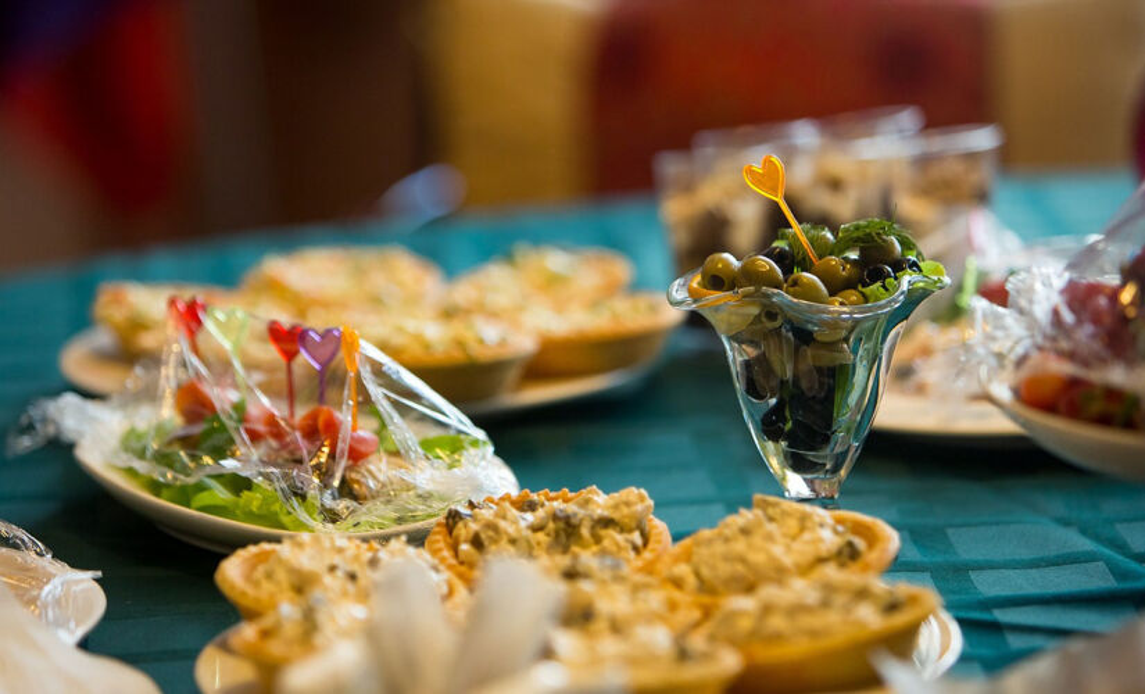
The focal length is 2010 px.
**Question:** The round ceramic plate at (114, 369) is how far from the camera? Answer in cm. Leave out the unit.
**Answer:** 90.9

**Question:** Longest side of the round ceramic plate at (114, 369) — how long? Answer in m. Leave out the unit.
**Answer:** 0.260

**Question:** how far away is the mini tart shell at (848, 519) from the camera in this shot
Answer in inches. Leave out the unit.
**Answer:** 23.8

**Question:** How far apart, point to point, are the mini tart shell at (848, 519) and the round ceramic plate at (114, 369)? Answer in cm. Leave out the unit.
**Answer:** 42.2

